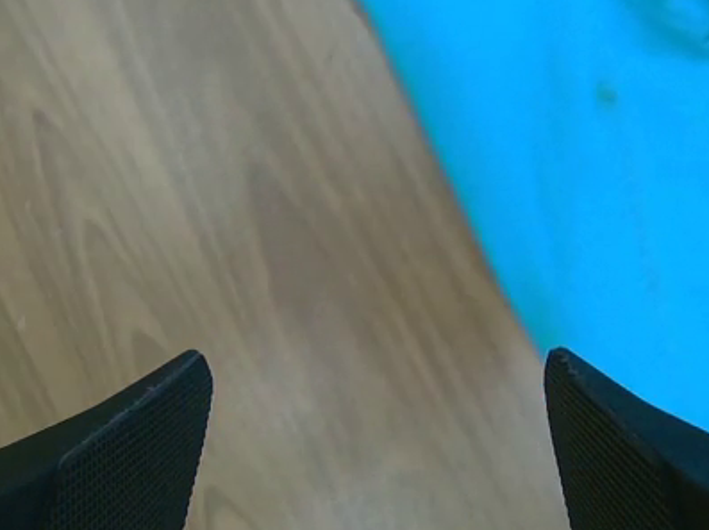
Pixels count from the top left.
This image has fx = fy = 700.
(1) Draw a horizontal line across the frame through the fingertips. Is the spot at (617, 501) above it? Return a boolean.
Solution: False.
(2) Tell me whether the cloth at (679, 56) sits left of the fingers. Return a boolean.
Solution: false
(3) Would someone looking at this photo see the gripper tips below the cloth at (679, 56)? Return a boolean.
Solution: True.
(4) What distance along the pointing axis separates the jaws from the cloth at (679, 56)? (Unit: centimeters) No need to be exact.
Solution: 13 centimeters ahead.
